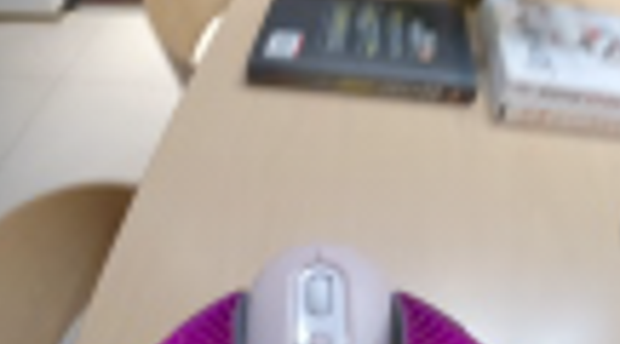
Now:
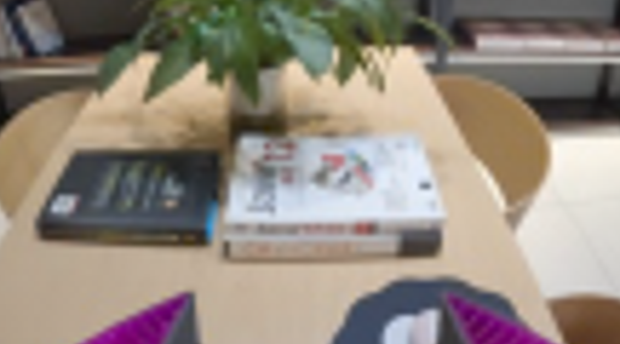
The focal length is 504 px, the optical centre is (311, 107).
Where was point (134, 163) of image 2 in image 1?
[365, 5]
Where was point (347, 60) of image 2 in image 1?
out of view
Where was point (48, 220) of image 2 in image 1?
[262, 64]
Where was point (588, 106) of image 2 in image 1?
out of view
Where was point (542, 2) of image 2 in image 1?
out of view
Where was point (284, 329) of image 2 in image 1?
[577, 208]
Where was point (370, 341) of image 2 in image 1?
out of view
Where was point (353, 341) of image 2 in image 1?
out of view
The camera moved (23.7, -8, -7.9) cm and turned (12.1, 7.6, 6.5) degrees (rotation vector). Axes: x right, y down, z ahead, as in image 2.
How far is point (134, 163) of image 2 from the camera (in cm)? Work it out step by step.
Match in image 1: (365, 5)
Lens distortion: too large to triangulate
Estimated depth ≈ 71.9 cm
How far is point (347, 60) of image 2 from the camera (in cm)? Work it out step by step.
Match in image 1: out of view, so can't triangulate
Estimated depth ≈ 73.1 cm
